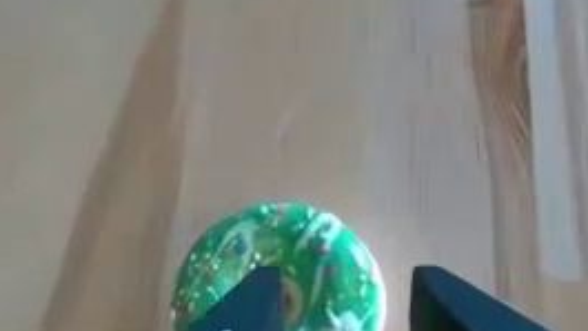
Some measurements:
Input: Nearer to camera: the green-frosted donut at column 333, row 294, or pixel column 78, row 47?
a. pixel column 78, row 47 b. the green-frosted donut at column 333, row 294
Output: b. the green-frosted donut at column 333, row 294
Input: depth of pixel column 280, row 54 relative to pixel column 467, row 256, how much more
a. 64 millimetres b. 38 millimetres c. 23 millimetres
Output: b. 38 millimetres
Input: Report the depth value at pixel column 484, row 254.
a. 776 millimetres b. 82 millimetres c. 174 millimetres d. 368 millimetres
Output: c. 174 millimetres
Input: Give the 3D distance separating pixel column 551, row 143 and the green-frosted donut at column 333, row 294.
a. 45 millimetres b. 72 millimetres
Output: b. 72 millimetres
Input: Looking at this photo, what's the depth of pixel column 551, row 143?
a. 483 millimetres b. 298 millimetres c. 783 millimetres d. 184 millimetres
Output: d. 184 millimetres
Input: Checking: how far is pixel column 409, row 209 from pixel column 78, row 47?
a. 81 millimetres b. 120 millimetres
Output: b. 120 millimetres
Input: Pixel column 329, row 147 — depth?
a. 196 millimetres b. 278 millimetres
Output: a. 196 millimetres
